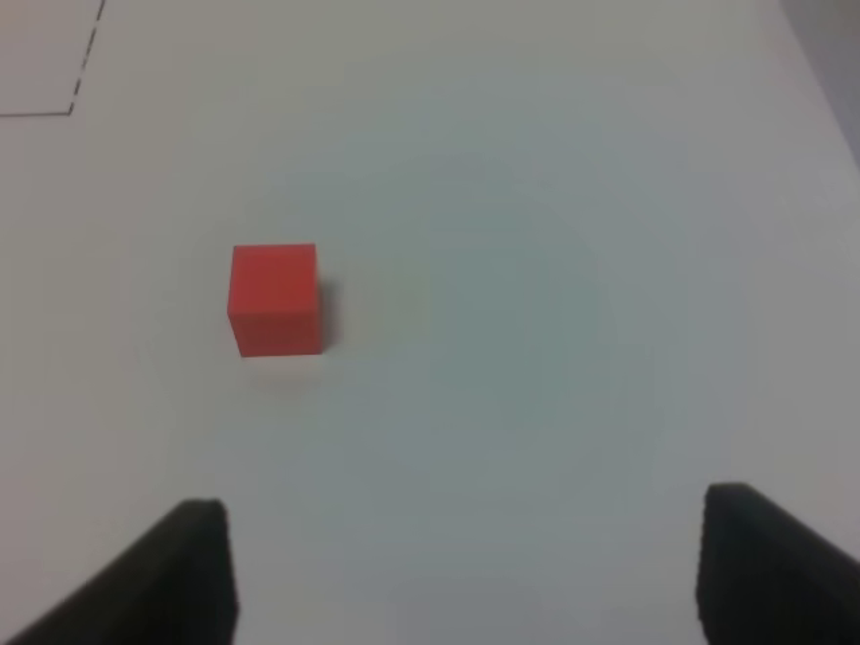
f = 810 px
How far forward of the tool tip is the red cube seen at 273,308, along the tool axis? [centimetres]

roughly 25.5 centimetres

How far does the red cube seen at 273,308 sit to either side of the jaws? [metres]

0.076 metres to the left

